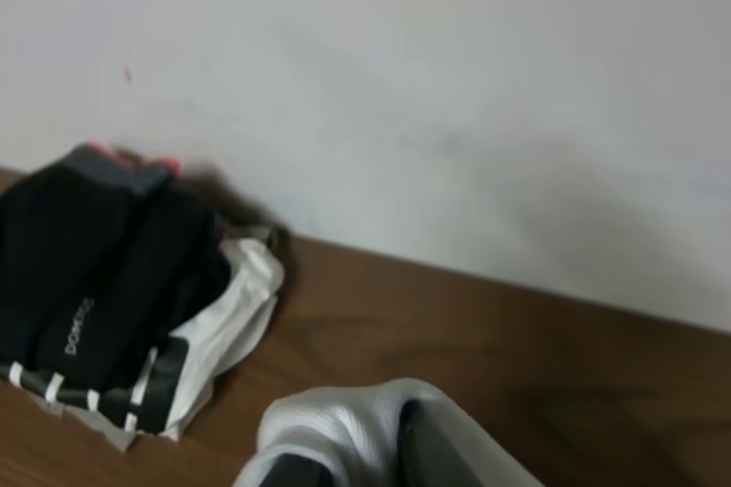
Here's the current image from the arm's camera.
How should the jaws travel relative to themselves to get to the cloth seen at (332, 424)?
0.5cm left, 0.9cm up and 0.9cm back.
